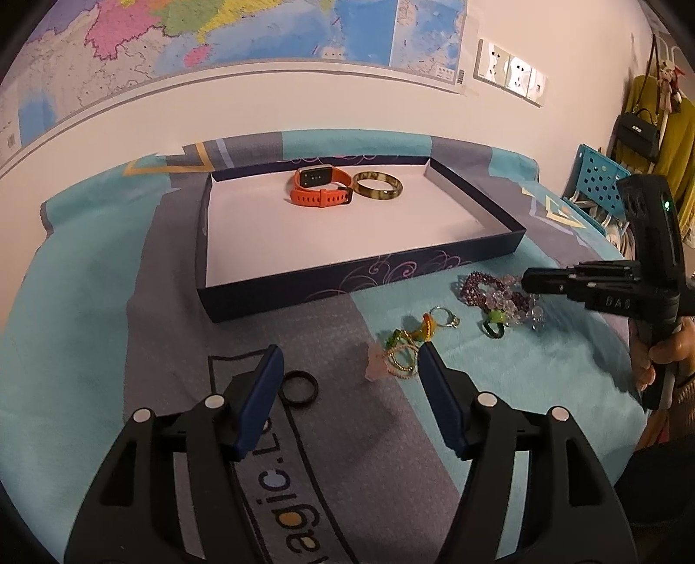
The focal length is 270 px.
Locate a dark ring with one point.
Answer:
[298, 388]

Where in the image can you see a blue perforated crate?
[599,182]

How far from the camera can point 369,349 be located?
0.520ft

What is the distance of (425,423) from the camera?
12.7cm

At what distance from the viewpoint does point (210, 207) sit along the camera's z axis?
0.795 feet

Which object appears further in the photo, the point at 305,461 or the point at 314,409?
the point at 314,409

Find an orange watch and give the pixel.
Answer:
[321,185]

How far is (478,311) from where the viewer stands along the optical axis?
188 mm

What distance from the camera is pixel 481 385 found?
0.144 metres

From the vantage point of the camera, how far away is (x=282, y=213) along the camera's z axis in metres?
0.250

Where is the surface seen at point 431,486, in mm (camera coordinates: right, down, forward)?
(41, 105, 101)

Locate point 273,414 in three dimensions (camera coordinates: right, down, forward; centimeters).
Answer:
(-3.9, 7.0, 12.3)

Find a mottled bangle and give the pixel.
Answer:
[376, 186]

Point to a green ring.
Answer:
[493, 326]

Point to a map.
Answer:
[216, 26]

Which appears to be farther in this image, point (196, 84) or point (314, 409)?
point (196, 84)

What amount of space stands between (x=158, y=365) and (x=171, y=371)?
1.1cm

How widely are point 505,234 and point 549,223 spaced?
20.2cm

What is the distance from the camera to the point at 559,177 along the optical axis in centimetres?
62.5

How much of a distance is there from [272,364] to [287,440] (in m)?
0.049

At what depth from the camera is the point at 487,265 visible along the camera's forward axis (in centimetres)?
23.0

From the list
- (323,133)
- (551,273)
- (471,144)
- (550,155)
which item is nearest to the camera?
(551,273)

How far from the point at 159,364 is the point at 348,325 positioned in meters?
0.126
